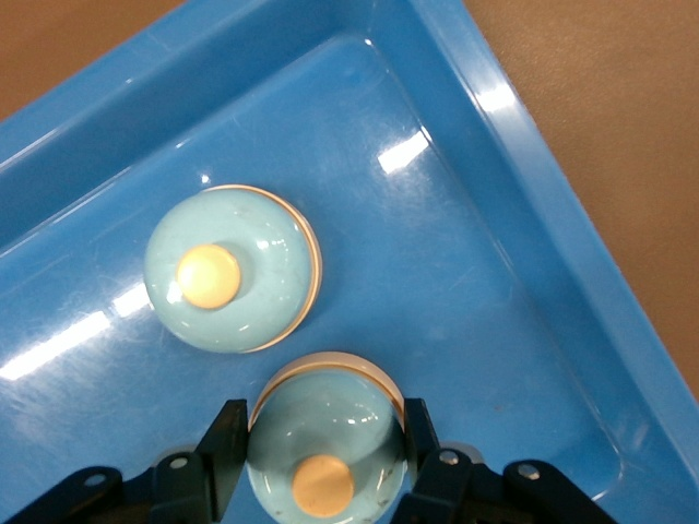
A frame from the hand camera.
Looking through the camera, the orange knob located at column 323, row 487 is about 129 millimeters away.
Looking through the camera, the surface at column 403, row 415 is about 154 millimeters away.
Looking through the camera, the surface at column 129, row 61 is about 137 millimeters away.
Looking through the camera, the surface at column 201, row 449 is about 121 millimeters away.
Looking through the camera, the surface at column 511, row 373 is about 174 millimeters away.
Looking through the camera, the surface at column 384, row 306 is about 174 millimeters away.
